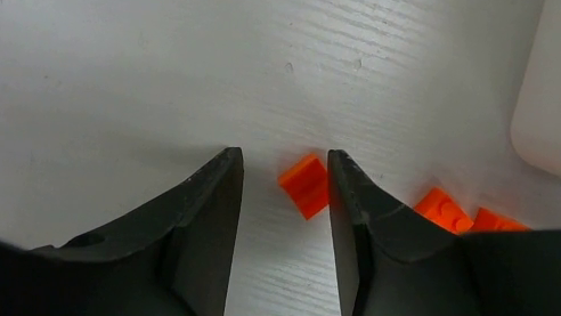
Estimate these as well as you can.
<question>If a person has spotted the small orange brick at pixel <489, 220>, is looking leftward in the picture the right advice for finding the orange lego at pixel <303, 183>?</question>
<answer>yes</answer>
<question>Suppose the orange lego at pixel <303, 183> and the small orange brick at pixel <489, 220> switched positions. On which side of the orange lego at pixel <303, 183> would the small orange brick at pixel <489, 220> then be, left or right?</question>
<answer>left</answer>
